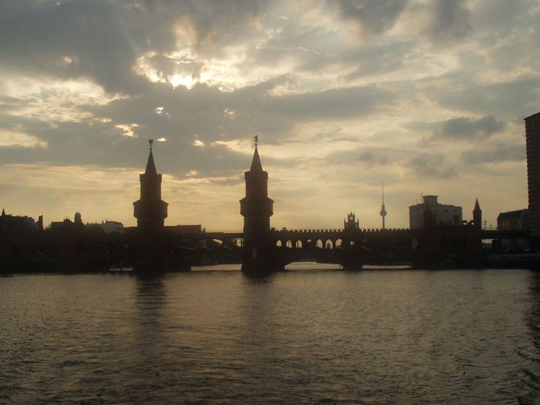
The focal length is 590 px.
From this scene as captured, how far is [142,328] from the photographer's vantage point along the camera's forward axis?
1187 inches

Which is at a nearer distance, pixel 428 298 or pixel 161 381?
pixel 161 381

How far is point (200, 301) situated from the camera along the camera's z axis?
4515cm

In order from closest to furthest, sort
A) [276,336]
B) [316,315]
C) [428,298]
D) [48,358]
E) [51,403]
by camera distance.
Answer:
[51,403] < [48,358] < [276,336] < [316,315] < [428,298]

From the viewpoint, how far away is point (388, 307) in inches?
1547

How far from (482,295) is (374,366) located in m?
29.4

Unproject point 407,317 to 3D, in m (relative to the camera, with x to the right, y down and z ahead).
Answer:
(7.80, 6.55, 33.76)

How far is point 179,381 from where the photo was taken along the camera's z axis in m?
18.8

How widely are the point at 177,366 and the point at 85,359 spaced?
12.4 feet

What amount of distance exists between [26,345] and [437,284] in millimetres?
44732

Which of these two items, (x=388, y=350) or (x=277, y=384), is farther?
(x=388, y=350)

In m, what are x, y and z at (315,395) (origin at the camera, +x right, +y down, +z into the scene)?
(1.33, 5.58, 17.15)

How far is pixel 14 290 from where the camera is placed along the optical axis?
59.1 metres

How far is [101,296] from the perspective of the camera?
50.4 metres

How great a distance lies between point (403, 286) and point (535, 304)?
1994cm

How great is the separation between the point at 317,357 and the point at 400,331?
298 inches

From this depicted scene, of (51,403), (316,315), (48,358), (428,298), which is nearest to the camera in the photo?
(51,403)

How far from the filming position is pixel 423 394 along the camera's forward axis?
17102 millimetres

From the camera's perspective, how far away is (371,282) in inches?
2613

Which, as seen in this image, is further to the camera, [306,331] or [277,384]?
[306,331]

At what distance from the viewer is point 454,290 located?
171 feet

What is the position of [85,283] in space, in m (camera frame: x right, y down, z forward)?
(-21.45, 9.50, 69.23)

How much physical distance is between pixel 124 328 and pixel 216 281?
42601 mm
